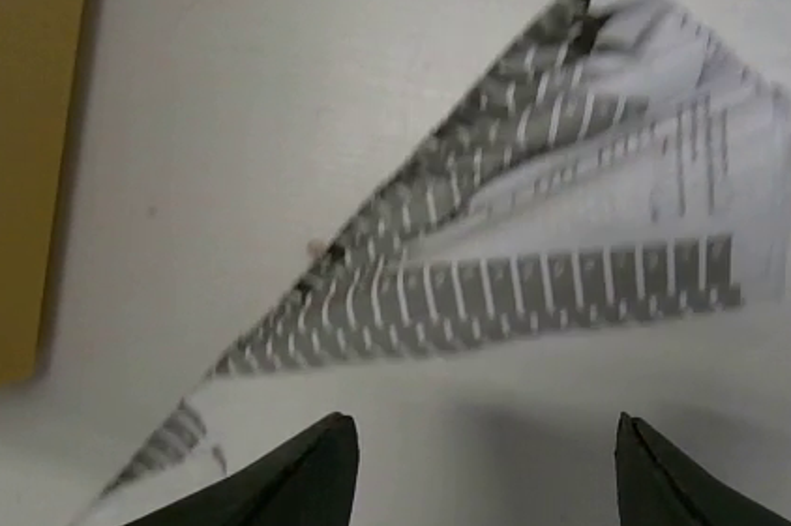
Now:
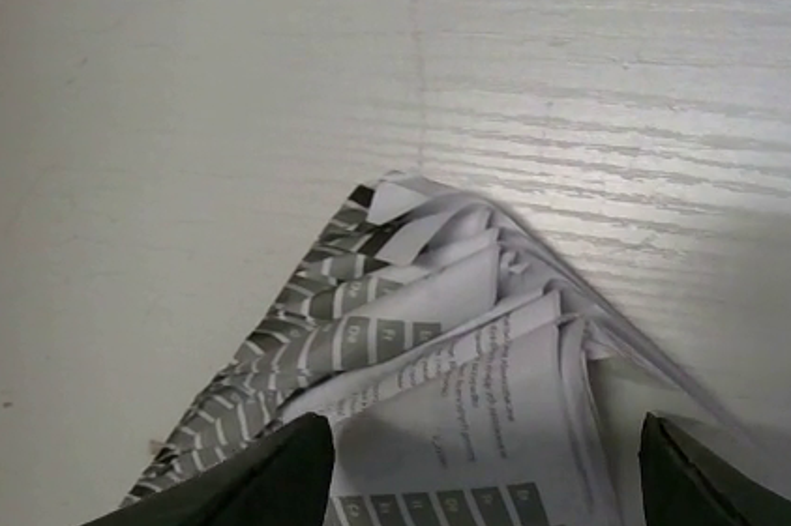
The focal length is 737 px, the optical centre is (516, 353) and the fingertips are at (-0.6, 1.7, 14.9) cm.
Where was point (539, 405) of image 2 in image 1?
[752, 160]
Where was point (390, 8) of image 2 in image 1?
out of view
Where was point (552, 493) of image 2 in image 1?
[742, 247]
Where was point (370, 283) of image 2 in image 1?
[574, 73]
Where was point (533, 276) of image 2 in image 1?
[731, 62]
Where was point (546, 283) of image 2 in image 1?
[746, 67]
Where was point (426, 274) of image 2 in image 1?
[638, 60]
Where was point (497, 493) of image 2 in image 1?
[696, 247]
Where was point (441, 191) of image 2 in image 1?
out of view
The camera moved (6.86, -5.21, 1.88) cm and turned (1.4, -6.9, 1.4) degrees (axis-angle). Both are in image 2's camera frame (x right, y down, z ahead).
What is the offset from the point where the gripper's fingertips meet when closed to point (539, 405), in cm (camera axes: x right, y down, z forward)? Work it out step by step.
In image 1: (752, 160)
Lens distortion: small
Corrected for the turn = (752, 160) rotated by (-1.4, 6.9, -1.4) degrees = (848, 163)
Shift in x = 848 - 539 = 309 px
Pixels from centre = 848 - 516 = 332 px
Depth = (focal length * move right - pixels from centre * move ahead) / shift = (737 * 6.86 - 332 * 1.88) / 309 = (5055.82 - 624.16) / 309 = 4431.66 / 309 = 14.3 cm
Right of the camera = (x - centre x) * depth / focal length = (539 - 516) * 14.3 / 737 = 0.4 cm
Down from the camera = (y - centre y) * depth / focal length = (405 - 353) * 14.3 / 737 = 1.0 cm
From the fingertips = (right, down, depth) - fingertips = (0.4, 1.0, 14.3) - (-0.6, 1.7, 14.9) = (1.0, -0.7, -0.6) cm
Is that point where the fingertips would close? yes
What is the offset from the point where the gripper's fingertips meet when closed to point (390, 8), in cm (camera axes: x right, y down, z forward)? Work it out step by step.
In image 1: out of view, so can't triangulate
Depth by eye: about 17.2 cm
Right of the camera = (x - centre x) * depth / focal length = (390 - 516) * 17.2 / 737 = -2.9 cm
Down from the camera = (y - centre y) * depth / focal length = (8 - 353) * 17.2 / 737 = -8.1 cm
From the fingertips = (right, down, depth) - fingertips = (-2.9, -8.1, 17.2) - (-0.6, 1.7, 14.9) = (-2.3, -9.8, 2.3) cm
Is that point where the fingertips would close? no
